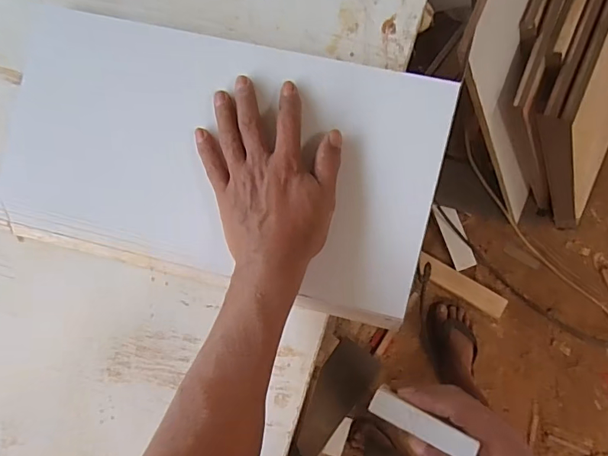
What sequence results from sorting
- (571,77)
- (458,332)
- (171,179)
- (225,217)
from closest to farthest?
(225,217), (171,179), (571,77), (458,332)

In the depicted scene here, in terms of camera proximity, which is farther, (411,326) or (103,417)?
(411,326)

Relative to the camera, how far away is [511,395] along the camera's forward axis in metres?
1.078

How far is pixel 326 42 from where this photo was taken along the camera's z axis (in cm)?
40.5

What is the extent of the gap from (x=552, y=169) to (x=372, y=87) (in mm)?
514

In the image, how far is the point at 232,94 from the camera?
383 millimetres

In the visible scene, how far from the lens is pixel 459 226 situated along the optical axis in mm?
1125

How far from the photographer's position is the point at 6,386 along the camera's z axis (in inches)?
16.07

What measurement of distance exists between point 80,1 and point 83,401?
1.202 feet

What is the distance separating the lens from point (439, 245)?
3.675 ft

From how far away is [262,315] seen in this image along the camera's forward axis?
301 mm

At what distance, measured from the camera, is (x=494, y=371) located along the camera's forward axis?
1.085 meters

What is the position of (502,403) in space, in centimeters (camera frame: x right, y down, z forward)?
(48.4, 42.9, 107.5)

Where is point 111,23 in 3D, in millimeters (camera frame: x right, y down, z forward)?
(-175, -184, 421)

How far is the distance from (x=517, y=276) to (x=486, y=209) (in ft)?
0.608

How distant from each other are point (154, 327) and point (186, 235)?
3.48 inches

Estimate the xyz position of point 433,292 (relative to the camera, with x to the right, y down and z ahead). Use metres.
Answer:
(0.325, 0.165, 1.126)

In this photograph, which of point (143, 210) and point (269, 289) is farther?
point (143, 210)

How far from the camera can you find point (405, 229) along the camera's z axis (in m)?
0.367

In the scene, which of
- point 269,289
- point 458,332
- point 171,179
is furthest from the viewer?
point 458,332

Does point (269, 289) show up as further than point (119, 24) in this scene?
No

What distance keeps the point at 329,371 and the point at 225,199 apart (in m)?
0.858

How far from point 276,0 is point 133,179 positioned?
0.669ft
